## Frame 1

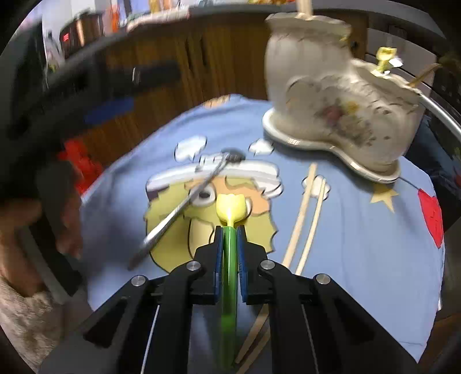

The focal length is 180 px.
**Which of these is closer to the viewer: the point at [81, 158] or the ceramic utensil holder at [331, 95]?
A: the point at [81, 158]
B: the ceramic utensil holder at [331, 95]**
B

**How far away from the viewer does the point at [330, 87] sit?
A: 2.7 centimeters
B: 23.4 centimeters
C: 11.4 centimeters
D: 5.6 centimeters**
C

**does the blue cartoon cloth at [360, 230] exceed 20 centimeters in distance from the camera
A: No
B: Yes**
A

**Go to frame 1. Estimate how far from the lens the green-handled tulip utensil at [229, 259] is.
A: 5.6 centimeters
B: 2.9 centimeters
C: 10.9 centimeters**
C

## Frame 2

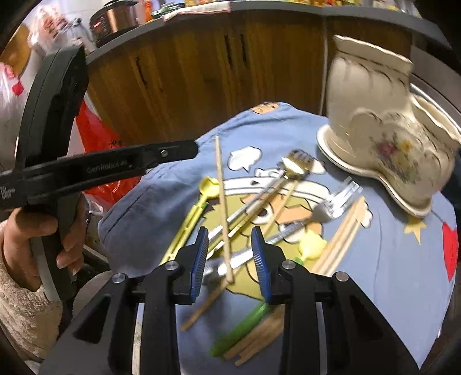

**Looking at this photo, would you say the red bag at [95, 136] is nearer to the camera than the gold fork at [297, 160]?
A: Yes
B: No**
B

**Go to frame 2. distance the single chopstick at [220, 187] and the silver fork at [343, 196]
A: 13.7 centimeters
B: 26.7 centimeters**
A

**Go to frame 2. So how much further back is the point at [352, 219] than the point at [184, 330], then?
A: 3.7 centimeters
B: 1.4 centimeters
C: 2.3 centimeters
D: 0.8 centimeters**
A

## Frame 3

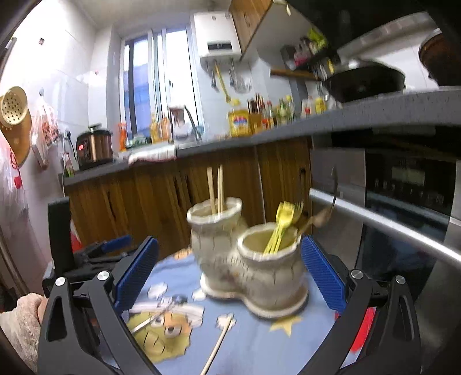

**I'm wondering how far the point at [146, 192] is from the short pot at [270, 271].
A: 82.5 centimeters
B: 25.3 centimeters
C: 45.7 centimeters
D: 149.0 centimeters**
A

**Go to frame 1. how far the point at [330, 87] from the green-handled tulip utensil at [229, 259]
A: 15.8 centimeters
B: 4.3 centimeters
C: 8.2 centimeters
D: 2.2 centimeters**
A

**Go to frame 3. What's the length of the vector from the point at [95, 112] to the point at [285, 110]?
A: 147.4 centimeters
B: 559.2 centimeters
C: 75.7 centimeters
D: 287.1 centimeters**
A

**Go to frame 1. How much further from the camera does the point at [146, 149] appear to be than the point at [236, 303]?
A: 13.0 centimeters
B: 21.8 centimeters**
A

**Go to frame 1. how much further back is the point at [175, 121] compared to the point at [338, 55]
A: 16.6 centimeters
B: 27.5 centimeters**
A

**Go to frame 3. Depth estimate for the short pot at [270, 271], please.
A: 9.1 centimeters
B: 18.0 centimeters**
B

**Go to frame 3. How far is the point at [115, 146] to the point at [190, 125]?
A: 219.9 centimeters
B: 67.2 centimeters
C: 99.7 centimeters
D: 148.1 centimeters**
B

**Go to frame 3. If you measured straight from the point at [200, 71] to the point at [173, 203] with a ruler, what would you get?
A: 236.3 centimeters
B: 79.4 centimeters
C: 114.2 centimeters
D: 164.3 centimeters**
C

